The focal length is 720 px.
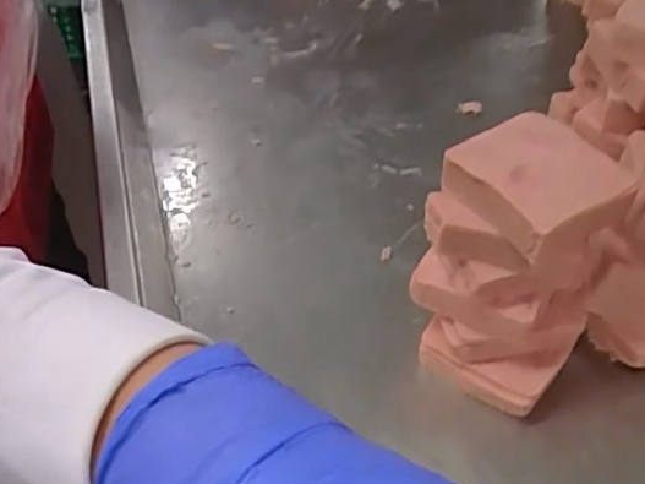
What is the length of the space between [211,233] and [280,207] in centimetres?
6.9

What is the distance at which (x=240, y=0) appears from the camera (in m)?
1.010

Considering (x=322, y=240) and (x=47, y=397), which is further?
(x=322, y=240)

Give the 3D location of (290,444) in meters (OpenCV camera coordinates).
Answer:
(-0.008, 0.050, 0.178)

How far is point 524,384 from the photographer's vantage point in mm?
493

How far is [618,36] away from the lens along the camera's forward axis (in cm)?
51.2

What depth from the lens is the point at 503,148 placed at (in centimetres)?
45.4

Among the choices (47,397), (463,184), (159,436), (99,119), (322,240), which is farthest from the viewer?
(99,119)

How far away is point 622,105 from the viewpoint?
21.13 inches

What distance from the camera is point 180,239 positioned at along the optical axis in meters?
0.669

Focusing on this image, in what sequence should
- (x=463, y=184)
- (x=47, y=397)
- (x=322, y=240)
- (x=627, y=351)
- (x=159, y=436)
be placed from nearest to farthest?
(x=159, y=436)
(x=47, y=397)
(x=463, y=184)
(x=627, y=351)
(x=322, y=240)

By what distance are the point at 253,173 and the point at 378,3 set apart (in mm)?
429

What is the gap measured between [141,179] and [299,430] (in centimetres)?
56.9

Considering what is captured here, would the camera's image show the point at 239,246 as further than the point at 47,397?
Yes

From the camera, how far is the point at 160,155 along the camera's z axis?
745 millimetres

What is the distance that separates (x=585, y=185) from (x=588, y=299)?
13.3cm

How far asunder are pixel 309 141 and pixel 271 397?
578 mm

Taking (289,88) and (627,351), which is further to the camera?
(289,88)

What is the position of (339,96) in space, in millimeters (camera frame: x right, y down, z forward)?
(20, -166, 819)

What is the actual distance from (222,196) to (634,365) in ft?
1.324

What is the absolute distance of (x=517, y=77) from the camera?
0.832 meters

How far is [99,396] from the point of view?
203 mm

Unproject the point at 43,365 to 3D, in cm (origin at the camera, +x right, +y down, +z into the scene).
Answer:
(-8.4, 3.7, 21.8)
